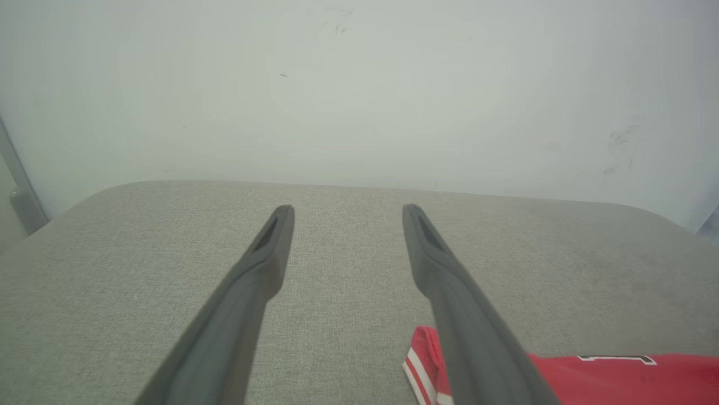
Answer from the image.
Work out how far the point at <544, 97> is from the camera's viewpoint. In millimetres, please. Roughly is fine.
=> 613
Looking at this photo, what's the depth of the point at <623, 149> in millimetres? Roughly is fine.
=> 686
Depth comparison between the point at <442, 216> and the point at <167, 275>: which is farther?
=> point at <442, 216>
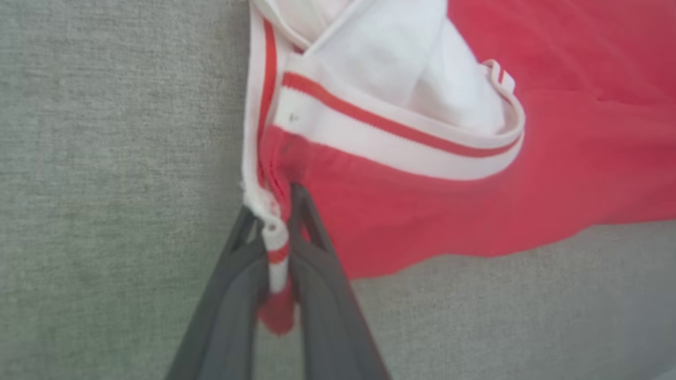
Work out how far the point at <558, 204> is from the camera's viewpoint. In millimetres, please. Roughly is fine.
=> 203
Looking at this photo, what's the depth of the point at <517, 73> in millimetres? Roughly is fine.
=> 203
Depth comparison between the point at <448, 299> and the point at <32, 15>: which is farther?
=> point at <448, 299>
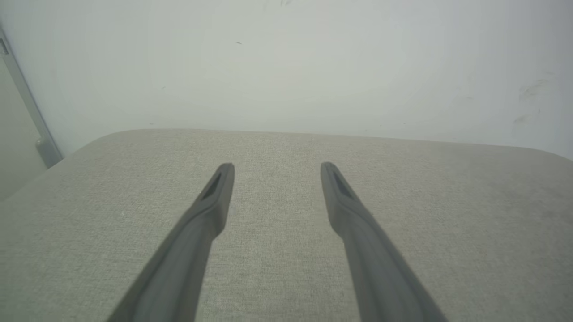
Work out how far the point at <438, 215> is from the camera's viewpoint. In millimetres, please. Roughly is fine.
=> 271
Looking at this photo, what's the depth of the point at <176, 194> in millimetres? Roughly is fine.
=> 281
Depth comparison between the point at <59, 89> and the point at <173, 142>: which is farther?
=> point at <59, 89>
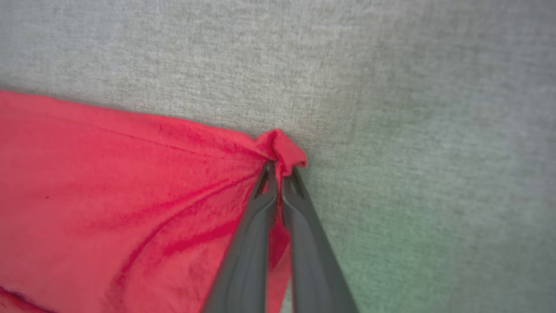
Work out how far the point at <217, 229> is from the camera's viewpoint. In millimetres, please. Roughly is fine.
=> 99
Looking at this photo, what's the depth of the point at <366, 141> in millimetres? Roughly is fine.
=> 83
